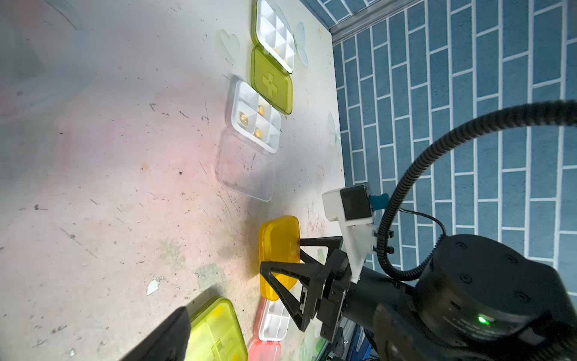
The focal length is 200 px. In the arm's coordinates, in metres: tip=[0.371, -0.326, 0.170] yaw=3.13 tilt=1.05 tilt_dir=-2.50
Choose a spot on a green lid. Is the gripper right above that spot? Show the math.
Green lid: at (271, 81)
Going straight down, the gripper lands at: (145, 262)
Offset right in the picture ~ 0.161 m
Offset up in the picture ~ 0.239 m
Picture right, in the arm's axes = (cos(yaw), sin(yaw)) = (cos(3.13), sin(3.13)) = (-1.000, 0.012)
Picture up, in the arm's axes = (-sin(yaw), cos(yaw)) = (-0.012, -1.000)
Move = offset right * picture right + offset up * picture up = 0.161 * (-1.000, 0.012) + 0.239 * (-0.012, -1.000) = (-0.164, -0.237) m
New position = tip + move = (0.371, -0.326) + (-0.164, -0.237) = (0.207, -0.563) m
Distance to move = sqrt((-0.164)**2 + (-0.237)**2) = 0.288 m
Lined up (within 0.02 m)? 0.288 >= 0.02, so no
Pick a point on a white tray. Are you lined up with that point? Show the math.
White tray: at (247, 99)
Going straight down, the gripper lands at: (145, 262)
Offset right in the picture ~ 0.106 m
Offset up in the picture ~ 0.185 m
Picture right, in the arm's axes = (cos(yaw), sin(yaw)) = (cos(3.13), sin(3.13)) = (-1.000, 0.012)
Picture up, in the arm's axes = (-sin(yaw), cos(yaw)) = (-0.012, -1.000)
Move = offset right * picture right + offset up * picture up = 0.106 * (-1.000, 0.012) + 0.185 * (-0.012, -1.000) = (-0.108, -0.184) m
New position = tip + move = (0.371, -0.326) + (-0.108, -0.184) = (0.263, -0.510) m
Distance to move = sqrt((-0.108)**2 + (-0.184)**2) = 0.213 m
Lined up (within 0.02 m)? 0.213 >= 0.02, so no
